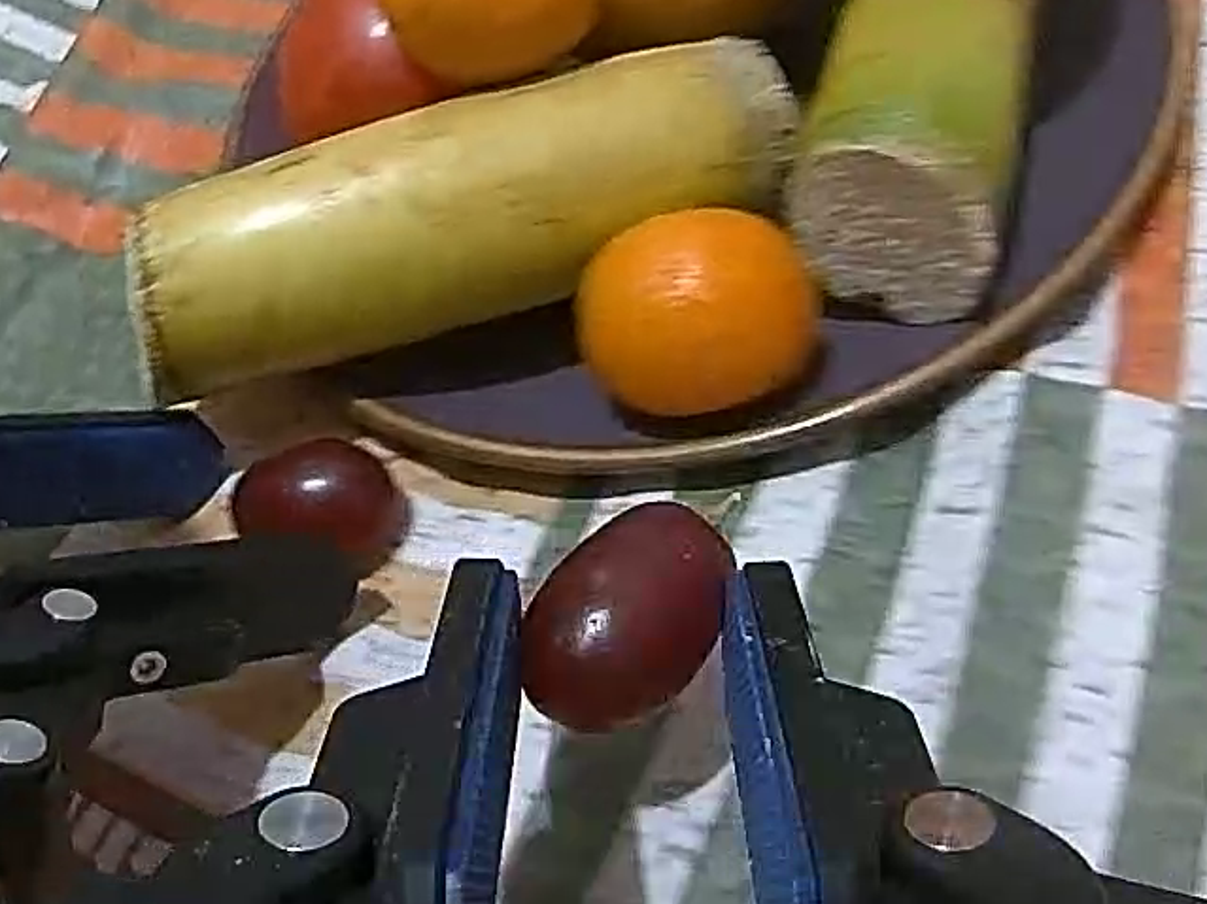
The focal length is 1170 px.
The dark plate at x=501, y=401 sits 18.4 cm from the camera.
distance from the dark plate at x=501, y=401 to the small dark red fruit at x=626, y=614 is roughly 7.4 cm
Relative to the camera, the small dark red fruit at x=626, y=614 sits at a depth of 11.5 cm.
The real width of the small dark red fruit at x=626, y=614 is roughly 1.8 cm.
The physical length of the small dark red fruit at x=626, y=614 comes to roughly 2.6 cm.
